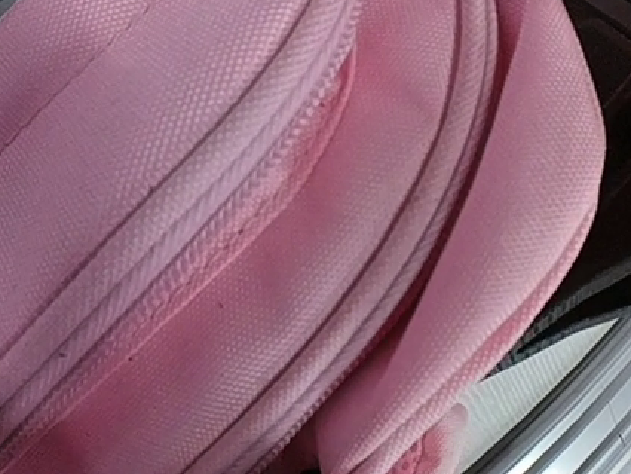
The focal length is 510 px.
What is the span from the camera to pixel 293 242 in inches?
3.26

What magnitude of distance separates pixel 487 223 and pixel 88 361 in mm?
69

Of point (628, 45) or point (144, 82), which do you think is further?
point (628, 45)

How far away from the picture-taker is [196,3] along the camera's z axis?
0.246 feet

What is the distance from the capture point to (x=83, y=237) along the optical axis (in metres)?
0.073

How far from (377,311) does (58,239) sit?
53 millimetres

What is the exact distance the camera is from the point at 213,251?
8.0 centimetres

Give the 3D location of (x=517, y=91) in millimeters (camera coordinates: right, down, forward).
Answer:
(34, -24, 78)

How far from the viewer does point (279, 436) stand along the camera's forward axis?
0.270ft

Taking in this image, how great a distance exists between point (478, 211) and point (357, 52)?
3.5cm

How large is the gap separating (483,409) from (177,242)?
0.216 m

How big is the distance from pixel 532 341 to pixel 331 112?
6.9 centimetres

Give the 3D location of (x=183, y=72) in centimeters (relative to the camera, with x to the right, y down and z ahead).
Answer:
(-2.1, -2.5, 7.4)

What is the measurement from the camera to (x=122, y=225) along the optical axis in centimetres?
7.3

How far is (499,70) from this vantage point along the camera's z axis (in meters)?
0.082

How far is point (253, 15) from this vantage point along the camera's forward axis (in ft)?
0.242

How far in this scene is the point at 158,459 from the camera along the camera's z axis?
8.1 cm

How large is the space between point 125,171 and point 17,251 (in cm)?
2.4

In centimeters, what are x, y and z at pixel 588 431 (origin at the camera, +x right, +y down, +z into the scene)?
(15.8, 11.5, 25.0)
